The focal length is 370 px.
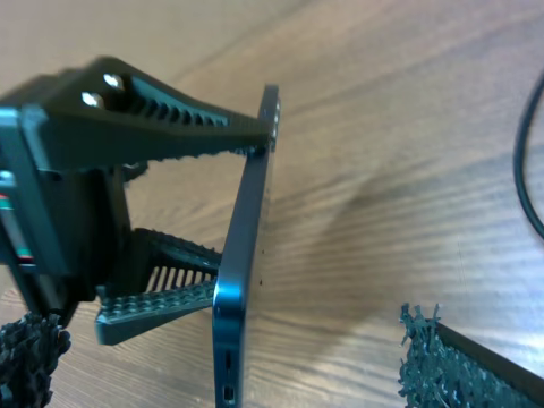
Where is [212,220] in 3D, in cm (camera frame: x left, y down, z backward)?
(6.8, 1.9, -41.4)

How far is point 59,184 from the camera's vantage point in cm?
12.6

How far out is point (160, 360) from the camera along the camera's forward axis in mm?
382

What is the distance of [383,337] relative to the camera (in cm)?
25.8

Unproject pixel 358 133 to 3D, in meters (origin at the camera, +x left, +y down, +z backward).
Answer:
(-0.076, -0.063, -0.335)

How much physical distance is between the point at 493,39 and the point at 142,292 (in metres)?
0.307

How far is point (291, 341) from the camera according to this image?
29.8 centimetres

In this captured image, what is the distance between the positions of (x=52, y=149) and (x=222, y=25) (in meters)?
0.462

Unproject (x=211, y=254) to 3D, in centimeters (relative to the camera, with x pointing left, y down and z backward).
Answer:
(3.3, 2.7, -19.6)

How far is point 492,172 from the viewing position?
256 mm

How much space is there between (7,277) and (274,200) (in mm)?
797

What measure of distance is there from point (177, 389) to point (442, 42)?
0.394 meters

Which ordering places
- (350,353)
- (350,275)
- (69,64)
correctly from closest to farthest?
(350,353), (350,275), (69,64)

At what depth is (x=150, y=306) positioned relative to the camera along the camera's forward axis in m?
0.167

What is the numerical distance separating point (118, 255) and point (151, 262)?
0.059 feet

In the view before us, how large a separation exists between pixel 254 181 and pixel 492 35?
0.889ft

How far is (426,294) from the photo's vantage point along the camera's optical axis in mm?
252

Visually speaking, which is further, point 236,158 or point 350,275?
point 236,158

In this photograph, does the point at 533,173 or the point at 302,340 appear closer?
the point at 533,173

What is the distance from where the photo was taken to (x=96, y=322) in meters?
0.158

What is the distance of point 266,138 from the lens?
0.143m

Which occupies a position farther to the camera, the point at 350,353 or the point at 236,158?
the point at 236,158

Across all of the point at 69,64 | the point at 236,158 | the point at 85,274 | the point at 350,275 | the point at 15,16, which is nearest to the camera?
the point at 85,274
